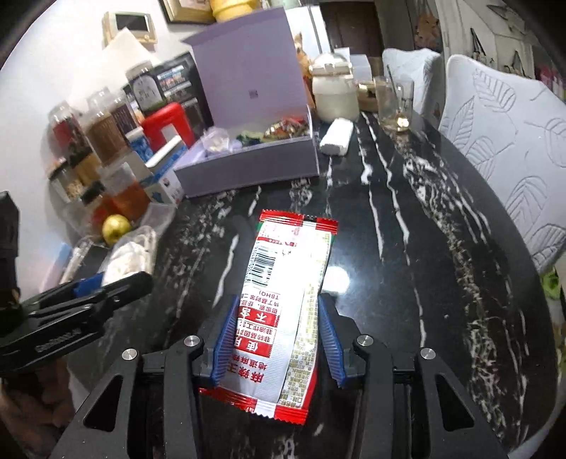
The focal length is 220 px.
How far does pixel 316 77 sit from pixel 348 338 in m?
0.470

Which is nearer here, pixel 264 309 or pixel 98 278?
pixel 264 309

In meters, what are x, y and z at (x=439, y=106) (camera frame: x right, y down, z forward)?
(0.396, -0.333, 0.347)

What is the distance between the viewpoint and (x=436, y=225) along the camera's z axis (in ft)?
0.621

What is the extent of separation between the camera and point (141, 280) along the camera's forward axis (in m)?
0.135

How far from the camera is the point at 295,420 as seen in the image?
85mm

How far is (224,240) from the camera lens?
25.0 centimetres

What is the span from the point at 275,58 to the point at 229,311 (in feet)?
1.566

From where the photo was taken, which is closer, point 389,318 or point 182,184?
point 389,318

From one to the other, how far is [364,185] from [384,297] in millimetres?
158

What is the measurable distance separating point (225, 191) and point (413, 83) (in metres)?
0.415

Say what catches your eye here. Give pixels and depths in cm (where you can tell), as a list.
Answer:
- white roll (336, 136): 33.2 cm
- glass (394, 102)
- white jar (334, 95): 35.9 cm

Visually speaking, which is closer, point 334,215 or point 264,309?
point 264,309

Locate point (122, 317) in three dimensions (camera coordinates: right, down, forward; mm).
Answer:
(-191, 94, 204)

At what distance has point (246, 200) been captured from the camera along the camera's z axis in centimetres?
29.6

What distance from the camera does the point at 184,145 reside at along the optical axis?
353mm

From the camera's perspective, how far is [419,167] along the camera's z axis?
0.262 meters

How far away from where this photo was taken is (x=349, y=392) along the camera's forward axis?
0.384 ft
